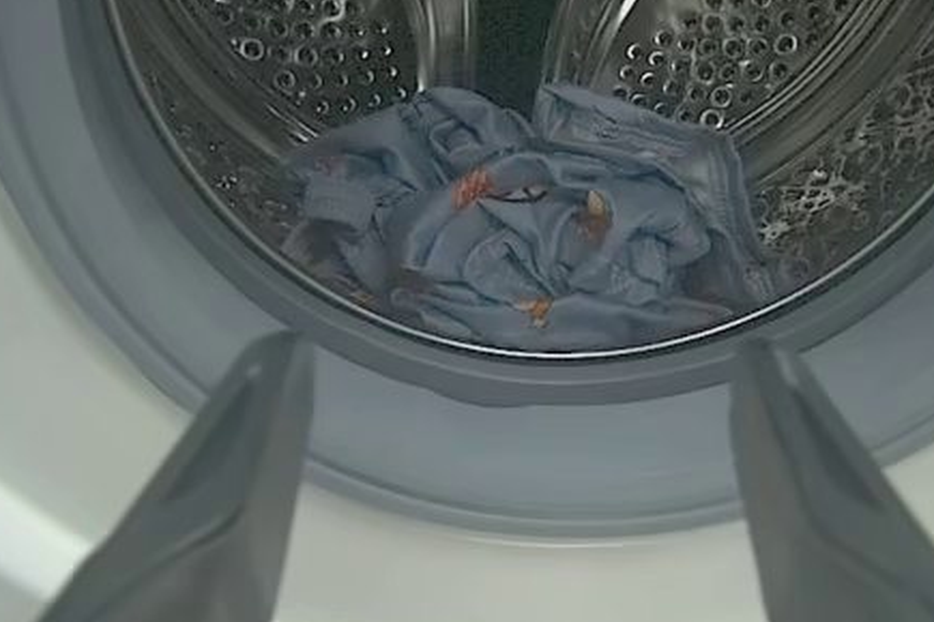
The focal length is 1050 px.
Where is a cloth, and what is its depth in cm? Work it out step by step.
Location: (540, 237)
Opposite edges: (298, 224), (753, 215)
Apparent span = √((753 − 298)² + (224 − 215)²) = 455 px
Real span ≈ 19.0 cm
Depth = focal length × real span ÷ apparent span = 1050 × 19.0 ÷ 455 = 43.8 cm
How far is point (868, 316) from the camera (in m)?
0.374
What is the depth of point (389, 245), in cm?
42.3
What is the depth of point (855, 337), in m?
0.372
